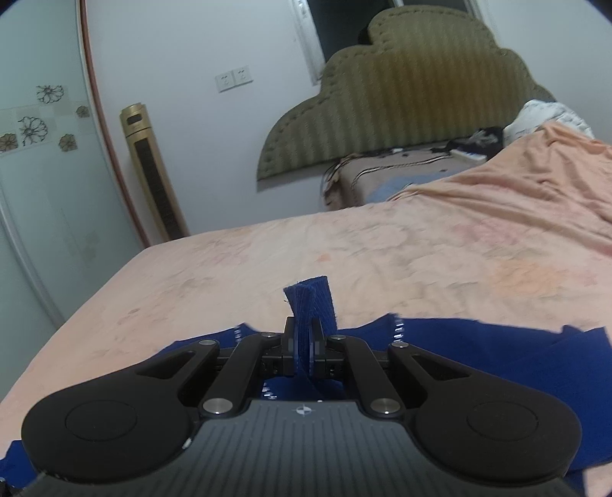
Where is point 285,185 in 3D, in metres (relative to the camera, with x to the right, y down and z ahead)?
(-0.089, -0.350, 1.395)

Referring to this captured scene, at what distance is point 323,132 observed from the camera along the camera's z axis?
4.137ft

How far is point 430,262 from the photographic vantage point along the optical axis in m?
0.368

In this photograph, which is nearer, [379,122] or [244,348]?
[244,348]

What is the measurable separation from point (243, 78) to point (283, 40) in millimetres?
278

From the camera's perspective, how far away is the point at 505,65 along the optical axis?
3.489 ft

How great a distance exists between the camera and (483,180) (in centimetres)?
50.5

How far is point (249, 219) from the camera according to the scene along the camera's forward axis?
1.466m

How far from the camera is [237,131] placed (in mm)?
1267

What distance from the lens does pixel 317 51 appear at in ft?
3.710

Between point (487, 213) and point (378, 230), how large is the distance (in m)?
0.210

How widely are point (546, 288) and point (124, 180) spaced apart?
1723 millimetres

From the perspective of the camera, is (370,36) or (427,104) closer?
(370,36)

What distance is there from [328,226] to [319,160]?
2.806 ft

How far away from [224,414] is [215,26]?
157.7 centimetres

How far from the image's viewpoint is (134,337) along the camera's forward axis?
37.6cm

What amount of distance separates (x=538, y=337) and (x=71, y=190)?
147.2 cm

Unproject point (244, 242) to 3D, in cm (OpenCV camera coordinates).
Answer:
(-12.4, -2.8, 59.5)

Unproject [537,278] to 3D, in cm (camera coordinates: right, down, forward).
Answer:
(29.2, 2.8, 26.4)

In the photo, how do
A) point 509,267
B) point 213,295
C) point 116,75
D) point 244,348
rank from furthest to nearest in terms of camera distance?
point 116,75, point 213,295, point 509,267, point 244,348

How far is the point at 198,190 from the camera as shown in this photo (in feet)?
4.530

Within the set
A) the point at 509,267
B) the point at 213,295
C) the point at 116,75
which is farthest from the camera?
the point at 116,75

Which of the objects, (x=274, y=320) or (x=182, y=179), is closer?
(x=274, y=320)
